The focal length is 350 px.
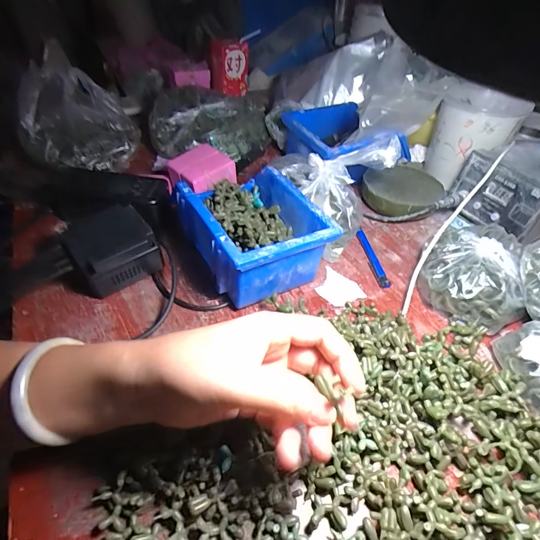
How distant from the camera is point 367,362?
29.7 centimetres

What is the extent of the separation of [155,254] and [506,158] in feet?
1.48

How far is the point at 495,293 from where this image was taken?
342mm

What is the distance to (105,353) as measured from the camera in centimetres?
21.8

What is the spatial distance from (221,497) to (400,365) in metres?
0.18

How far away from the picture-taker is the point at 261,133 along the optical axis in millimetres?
596

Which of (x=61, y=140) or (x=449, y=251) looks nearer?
(x=449, y=251)

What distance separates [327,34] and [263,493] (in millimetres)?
899

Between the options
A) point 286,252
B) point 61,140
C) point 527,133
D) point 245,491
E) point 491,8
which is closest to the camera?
point 245,491

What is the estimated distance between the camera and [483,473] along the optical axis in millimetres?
255

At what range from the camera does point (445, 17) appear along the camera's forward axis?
356 millimetres

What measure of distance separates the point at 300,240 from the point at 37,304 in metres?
0.28

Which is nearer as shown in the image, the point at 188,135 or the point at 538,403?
the point at 538,403

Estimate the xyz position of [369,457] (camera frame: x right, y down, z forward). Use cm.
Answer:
(7.6, 14.3, 27.0)

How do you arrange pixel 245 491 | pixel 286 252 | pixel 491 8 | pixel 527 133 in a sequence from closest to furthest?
pixel 245 491
pixel 286 252
pixel 491 8
pixel 527 133

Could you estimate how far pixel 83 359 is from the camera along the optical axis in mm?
220

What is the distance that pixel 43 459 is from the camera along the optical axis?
0.846 ft

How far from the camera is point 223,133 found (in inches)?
21.50

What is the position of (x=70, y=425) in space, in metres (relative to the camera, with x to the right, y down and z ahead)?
(-0.128, 0.100, 0.226)

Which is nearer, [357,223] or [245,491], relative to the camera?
[245,491]

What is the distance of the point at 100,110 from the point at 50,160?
10.6cm

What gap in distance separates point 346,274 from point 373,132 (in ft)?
0.65

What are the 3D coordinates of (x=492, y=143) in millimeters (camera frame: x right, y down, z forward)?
(305, -174, 484)
